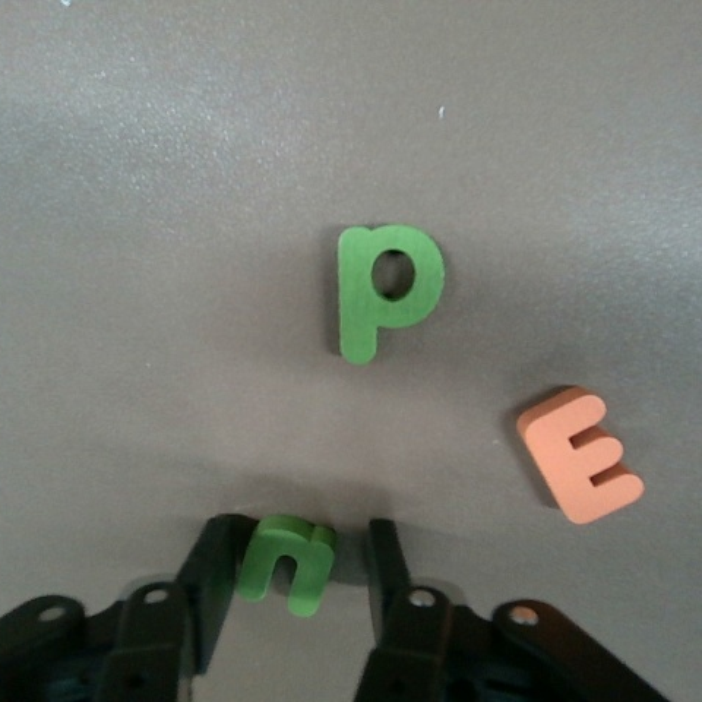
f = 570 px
> With x counting up from the image's left edge, would assigning the orange letter near [578, 457]'s x to the green letter near [366, 310] by mistake give an x that is too large or too small?
too large
> Sorting the image centre and the orange letter near [578, 457] by x ascending, which comes first, the centre or the object?
the centre
> Using top-left origin pixel coordinates, which of the orange letter near [578, 457] or the green letter near [366, 310] has the minimum vertical coordinate?
the green letter
